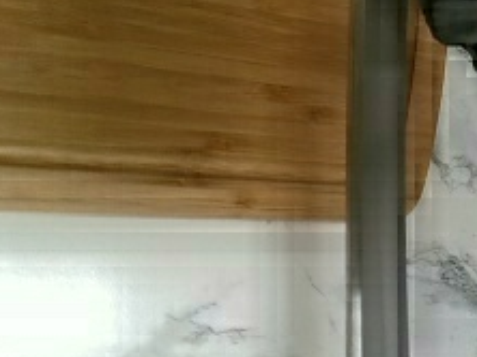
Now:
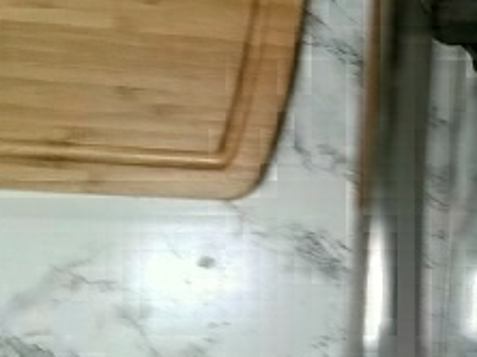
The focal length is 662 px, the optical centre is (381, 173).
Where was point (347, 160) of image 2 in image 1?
out of view
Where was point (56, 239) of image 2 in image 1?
[172, 279]
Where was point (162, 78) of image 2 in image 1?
[313, 74]
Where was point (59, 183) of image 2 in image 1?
[196, 206]
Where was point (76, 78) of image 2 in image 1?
[212, 69]
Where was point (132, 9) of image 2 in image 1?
out of view
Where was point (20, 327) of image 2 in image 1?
out of view
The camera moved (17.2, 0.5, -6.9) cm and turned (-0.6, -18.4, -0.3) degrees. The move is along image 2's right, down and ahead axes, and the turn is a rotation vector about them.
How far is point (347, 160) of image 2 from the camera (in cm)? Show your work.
In image 1: out of view, so can't triangulate
Depth ~ 36.5 cm
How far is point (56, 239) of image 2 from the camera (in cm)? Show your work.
In image 1: (172, 279)
Lens distortion: small
Corrected for the turn = (172, 279) rotated by (0.6, 18.4, 0.3) degrees = (391, 267)
Shift in x = 391 - 56 = 335 px
Pixels from centre = 391 - 381 = 10 px
Depth = (focal length * move right - pixels from centre * move ahead) / shift = (662 * 17.2 - 10 * (-6.9)) / 335 = (11386.4 - (-69)) / 335 = 11455.4 / 335 = 34.2 cm
